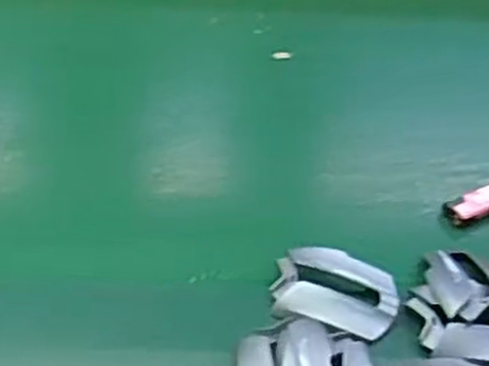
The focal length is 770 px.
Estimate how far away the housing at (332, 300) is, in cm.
50.0
